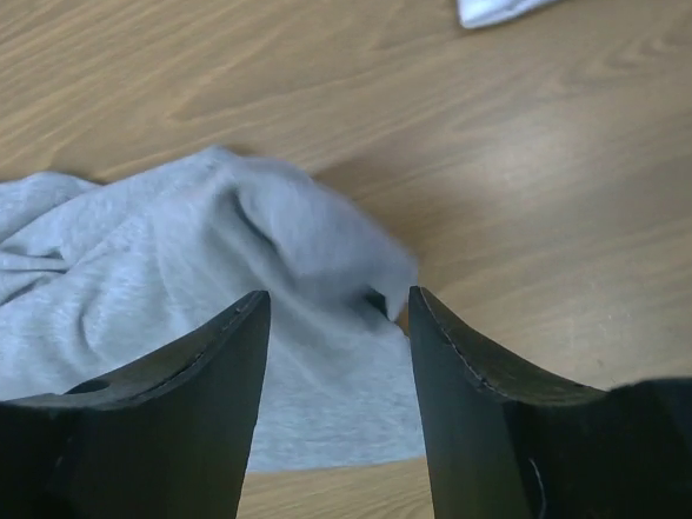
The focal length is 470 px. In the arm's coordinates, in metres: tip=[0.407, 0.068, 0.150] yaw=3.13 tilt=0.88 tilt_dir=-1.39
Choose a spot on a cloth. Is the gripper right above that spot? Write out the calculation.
Cloth: pixel (94, 274)
Where the gripper would land: (382, 275)
Error right in the picture ≈ -0.171 m
Error up in the picture ≈ -0.002 m
Picture right, in the arm's axes = (cos(yaw), sin(yaw)) = (cos(3.13), sin(3.13)) = (-1.000, 0.012)
Picture up, in the arm's axes = (-sin(yaw), cos(yaw)) = (-0.012, -1.000)
Move = error right · picture right + error up · picture up = -0.171 · (-1.000, 0.012) + (-0.002) · (-0.012, -1.000) = (0.171, 0.000) m
New position = tip + move = (0.407, 0.068) + (0.171, 0.000) = (0.578, 0.068) m
Distance to move = √(0.171² + 0.000²) = 0.171 m
Lined up (within 0.02 m)? 0.171 ≥ 0.02, so no
